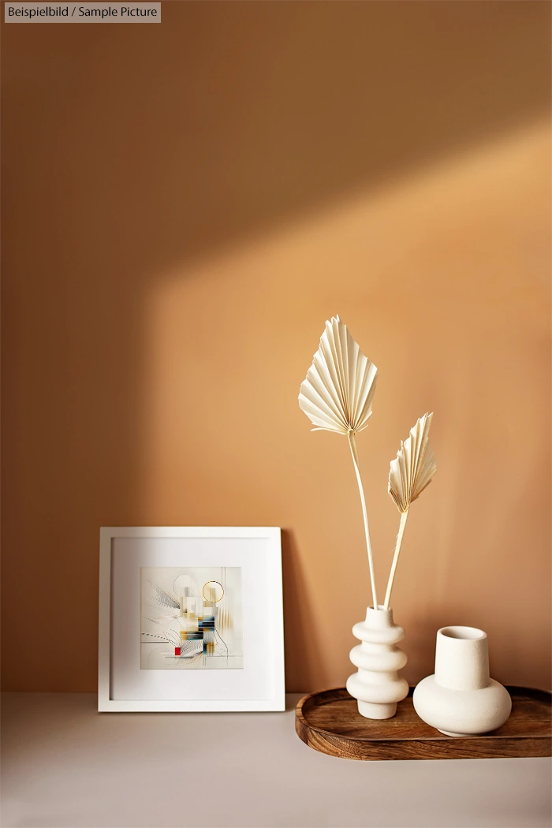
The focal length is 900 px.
The direct distance between the thin plant stem near (x=364, y=512) and the white ribbed ceramic vase near (x=378, y=665) works out to 0.20 m.
The estimated depth of the abstract art print near (x=190, y=618) from the camera is 1.31 m.
The white round ceramic vase near (x=462, y=686) sits 1.17 m from the camera.
Looking through the camera, the white ribbed ceramic vase near (x=378, y=665) is about 1.20 m away.
Seen from the camera, the thin plant stem near (x=364, y=512) lies at a depth of 1.24 m.
